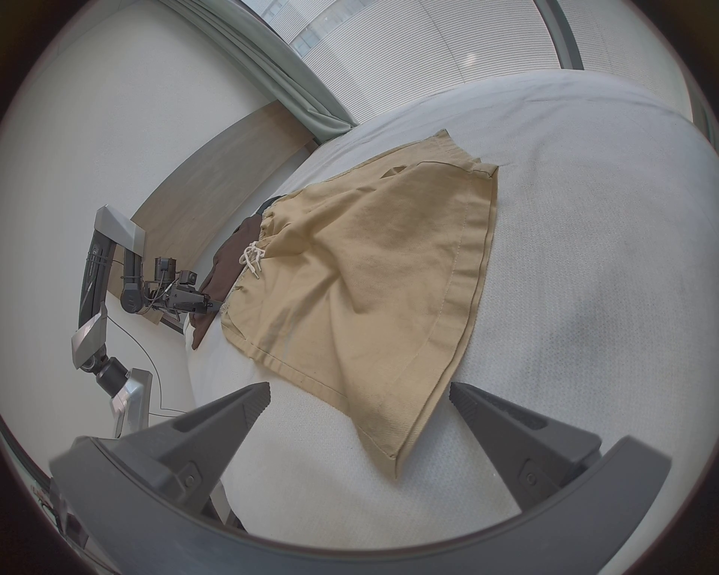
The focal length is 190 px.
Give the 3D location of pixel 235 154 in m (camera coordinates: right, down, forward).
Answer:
(-0.680, -0.739, 0.827)

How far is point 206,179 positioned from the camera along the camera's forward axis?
2.447 feet

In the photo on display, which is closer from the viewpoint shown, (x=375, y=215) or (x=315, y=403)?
(x=315, y=403)

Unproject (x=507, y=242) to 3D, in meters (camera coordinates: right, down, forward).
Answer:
(0.109, -0.033, 0.119)

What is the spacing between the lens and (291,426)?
139mm

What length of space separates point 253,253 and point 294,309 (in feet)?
0.849

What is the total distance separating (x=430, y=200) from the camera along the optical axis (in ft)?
0.508

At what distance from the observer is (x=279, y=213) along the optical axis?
0.412m

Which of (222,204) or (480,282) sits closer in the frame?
(480,282)

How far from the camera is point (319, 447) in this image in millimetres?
116

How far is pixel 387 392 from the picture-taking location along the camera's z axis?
0.094m

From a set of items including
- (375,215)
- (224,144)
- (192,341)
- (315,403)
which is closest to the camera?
(315,403)

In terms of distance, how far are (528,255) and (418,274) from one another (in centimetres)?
8.2

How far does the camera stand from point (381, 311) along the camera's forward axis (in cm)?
14.9

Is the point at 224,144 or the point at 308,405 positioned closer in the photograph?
the point at 308,405

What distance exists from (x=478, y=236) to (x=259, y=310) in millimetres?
298

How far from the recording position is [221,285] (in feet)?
1.451

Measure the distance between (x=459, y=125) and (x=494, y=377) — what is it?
41.8 cm

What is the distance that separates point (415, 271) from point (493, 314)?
0.067 meters

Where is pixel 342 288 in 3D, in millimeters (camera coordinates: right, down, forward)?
(-16, 0, 190)

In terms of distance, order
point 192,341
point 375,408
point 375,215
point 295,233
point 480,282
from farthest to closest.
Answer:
point 192,341 → point 295,233 → point 375,215 → point 480,282 → point 375,408

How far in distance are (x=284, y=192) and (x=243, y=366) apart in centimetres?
72.8

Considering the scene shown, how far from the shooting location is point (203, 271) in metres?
0.799
